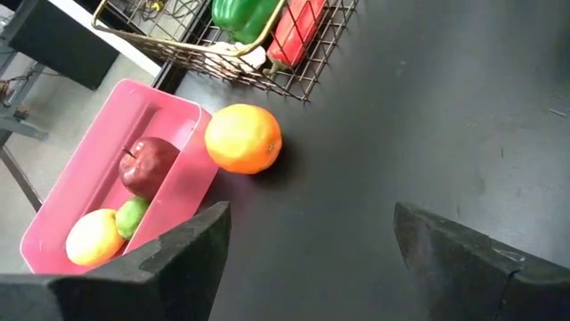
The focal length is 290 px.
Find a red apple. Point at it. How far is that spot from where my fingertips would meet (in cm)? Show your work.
Where the fingertips would meet: pixel (314, 213), depth ≈ 11.0 cm
Red apple: pixel (147, 160), depth ≈ 29.7 cm
Ahead = object depth − fingertip depth = 29.7 − 11.0 = 18.7 cm
Right of the fingertips ≈ -15.5 cm
Down from the fingertips ≈ -2.2 cm
Distance = √(ahead² + right² + down²) = √(18.7² + (-15.5)² + (-2.2)²) = 24.4 cm
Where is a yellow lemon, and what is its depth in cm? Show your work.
Pixel: (93, 243)
Opposite edges: (65, 246), (117, 231)
Size in pixels = √((117 − 65)² + (246 − 231)²) = 54 px
Real size ≈ 6.2 cm
Depth = focal length × real size ÷ size in pixels = 290 × 6.2 ÷ 54 = 33.3 cm
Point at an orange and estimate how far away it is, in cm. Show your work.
Pixel: (244, 143)
Opposite edges: (205, 139), (280, 139)
Size in pixels = 280 − 205 = 75 px
Real size ≈ 7.4 cm
Depth = focal length × real size ÷ size in pixels = 290 × 7.4 ÷ 75 = 28.6 cm
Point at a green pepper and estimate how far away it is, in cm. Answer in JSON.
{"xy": [240, 16], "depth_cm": 33.8}
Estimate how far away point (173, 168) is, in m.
0.283
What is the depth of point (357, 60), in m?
0.316
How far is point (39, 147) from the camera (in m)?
2.409
